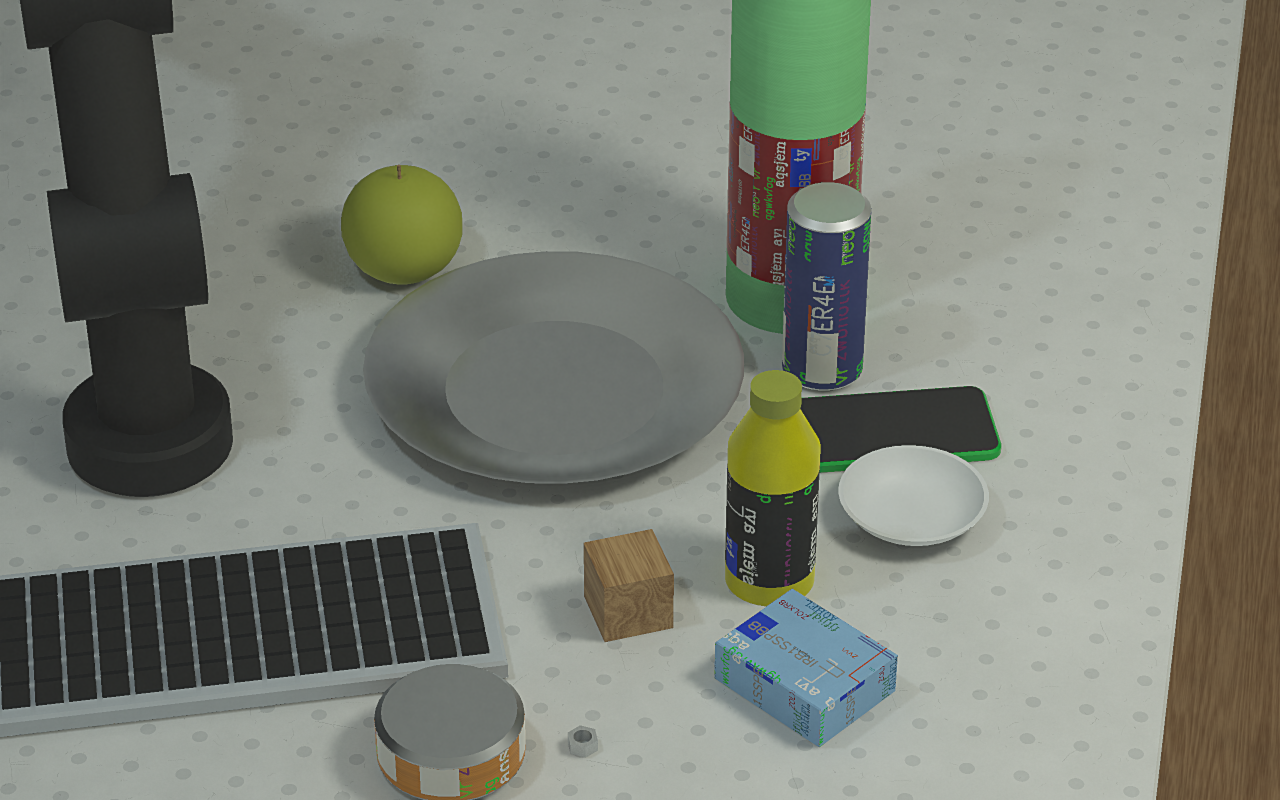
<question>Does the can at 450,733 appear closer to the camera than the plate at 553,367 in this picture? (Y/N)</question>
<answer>Y.</answer>
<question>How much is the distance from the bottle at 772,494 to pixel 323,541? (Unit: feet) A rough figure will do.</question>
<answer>1 foot.</answer>
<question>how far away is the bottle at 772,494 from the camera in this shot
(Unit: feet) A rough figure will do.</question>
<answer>6 feet.</answer>
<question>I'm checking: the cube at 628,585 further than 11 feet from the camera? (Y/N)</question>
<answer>N.</answer>
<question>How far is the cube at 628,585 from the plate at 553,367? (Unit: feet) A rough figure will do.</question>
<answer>1 foot.</answer>
